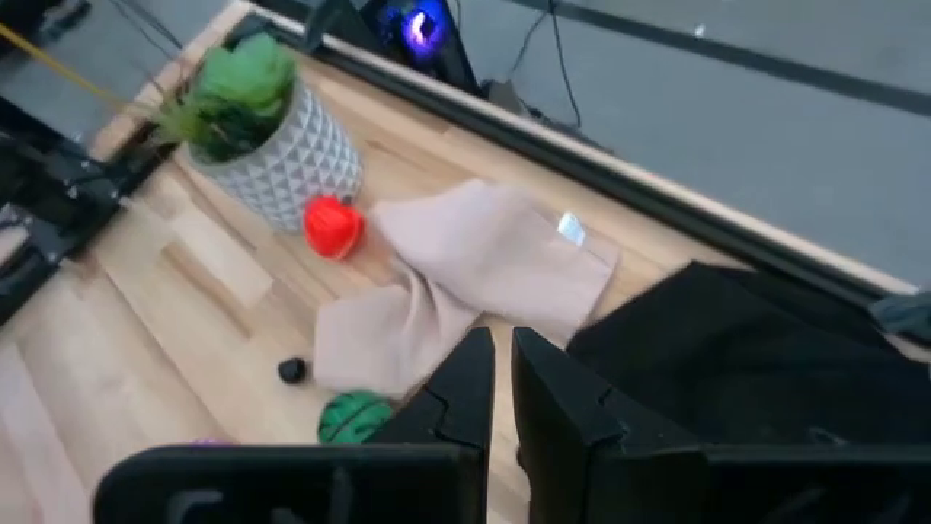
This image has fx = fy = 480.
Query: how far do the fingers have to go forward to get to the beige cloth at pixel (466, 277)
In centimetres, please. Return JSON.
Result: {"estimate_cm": 27.1}
